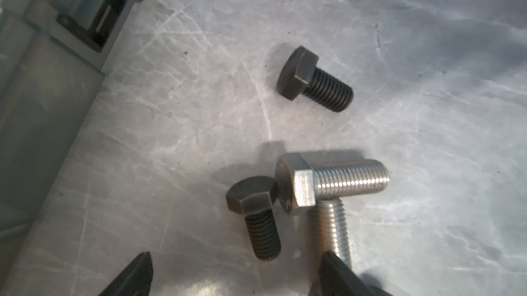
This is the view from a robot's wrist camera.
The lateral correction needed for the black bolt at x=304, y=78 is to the right.
